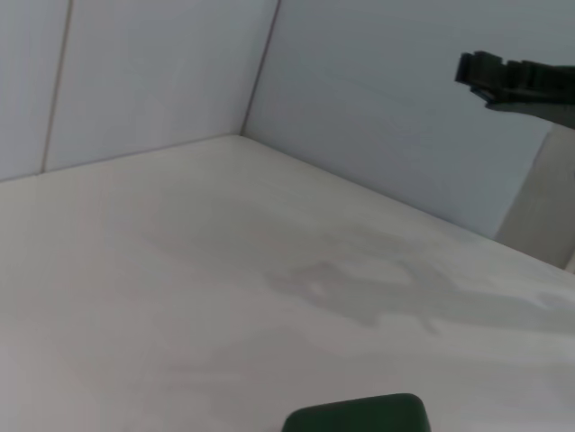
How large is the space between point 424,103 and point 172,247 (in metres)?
0.419

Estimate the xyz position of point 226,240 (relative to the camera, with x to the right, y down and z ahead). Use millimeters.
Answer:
(-53, 21, 478)

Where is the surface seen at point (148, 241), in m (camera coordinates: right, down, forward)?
(-0.110, 0.020, 0.432)

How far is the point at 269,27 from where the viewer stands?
0.752 meters

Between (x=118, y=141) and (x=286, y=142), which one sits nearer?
(x=118, y=141)

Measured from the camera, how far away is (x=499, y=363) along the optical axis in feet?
1.408

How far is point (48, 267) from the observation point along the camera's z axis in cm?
35.9

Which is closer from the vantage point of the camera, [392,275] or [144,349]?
[144,349]

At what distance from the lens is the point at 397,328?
427mm

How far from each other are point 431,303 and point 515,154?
0.300 m

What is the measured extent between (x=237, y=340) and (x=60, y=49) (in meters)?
0.271

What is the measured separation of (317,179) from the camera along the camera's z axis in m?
0.735

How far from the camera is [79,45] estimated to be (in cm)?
45.2

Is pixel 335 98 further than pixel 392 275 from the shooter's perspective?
Yes

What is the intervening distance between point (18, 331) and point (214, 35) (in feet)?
1.440

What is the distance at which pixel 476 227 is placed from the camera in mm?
740

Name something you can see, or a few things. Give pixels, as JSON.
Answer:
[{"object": "green lid", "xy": [357, 418]}]

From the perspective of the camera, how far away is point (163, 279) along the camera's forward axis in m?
0.388
